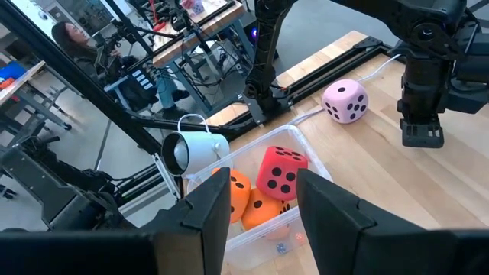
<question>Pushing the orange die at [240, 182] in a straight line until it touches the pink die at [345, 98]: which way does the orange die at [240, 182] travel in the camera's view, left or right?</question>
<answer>right</answer>
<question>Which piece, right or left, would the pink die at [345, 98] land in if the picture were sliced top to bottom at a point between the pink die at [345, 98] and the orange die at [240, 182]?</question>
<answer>right</answer>
